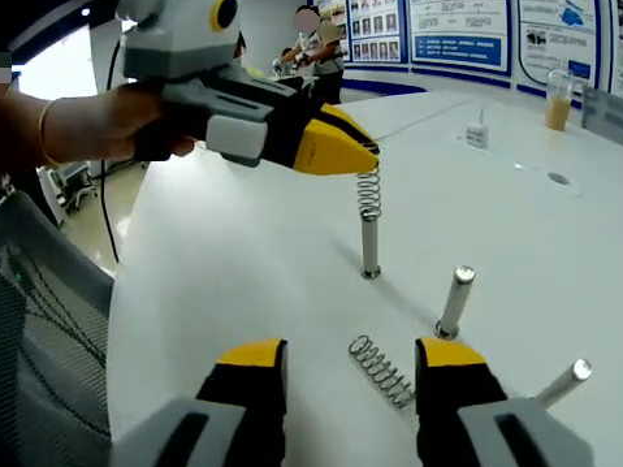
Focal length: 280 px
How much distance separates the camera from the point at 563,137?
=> approximately 434 mm
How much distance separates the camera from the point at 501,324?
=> approximately 151 mm
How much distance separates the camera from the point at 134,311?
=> approximately 214 mm
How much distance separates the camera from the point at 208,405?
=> approximately 65 mm
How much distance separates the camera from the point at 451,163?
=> approximately 363 mm
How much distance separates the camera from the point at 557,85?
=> approximately 414 mm
